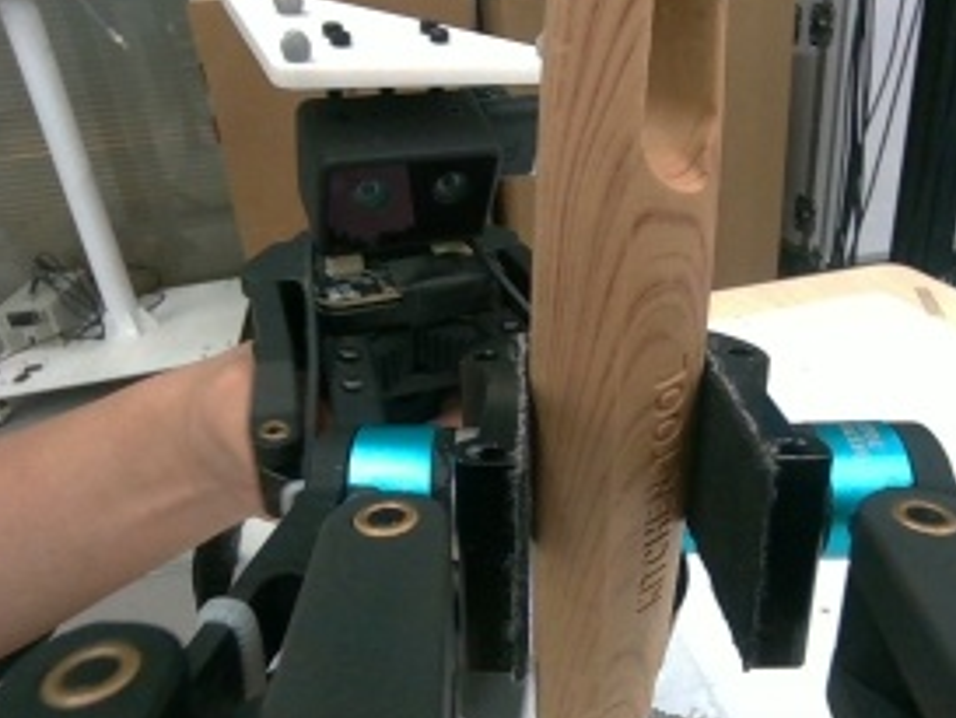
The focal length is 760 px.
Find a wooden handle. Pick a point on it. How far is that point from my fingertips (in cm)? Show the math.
Where the fingertips would meet: at (588, 411), depth ≈ 11.2 cm
Wooden handle: at (635, 22), depth ≈ 7.7 cm
Ahead = object depth - fingertip depth = 7.7 - 11.2 = -3.5 cm
Right of the fingertips ≈ 0.2 cm
Down from the fingertips ≈ -4.1 cm
Total distance = √(ahead² + right² + down²) = √((-3.5)² + 0.2² + (-4.1)²) = 5.4 cm
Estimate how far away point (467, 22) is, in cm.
176.9
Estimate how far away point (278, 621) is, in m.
0.072
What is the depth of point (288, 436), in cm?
15.3
